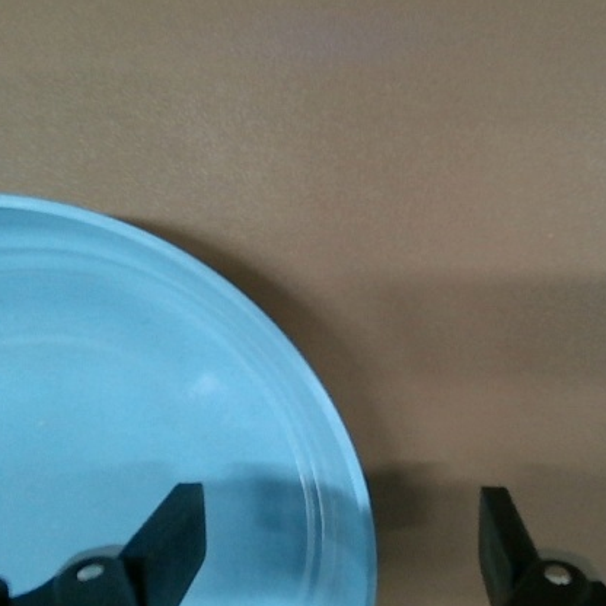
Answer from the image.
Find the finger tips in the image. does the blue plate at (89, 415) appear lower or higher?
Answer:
higher
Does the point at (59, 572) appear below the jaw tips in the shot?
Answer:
yes
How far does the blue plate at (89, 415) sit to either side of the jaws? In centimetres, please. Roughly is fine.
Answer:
8 left
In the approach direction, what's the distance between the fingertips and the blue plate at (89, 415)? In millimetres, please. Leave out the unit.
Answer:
8
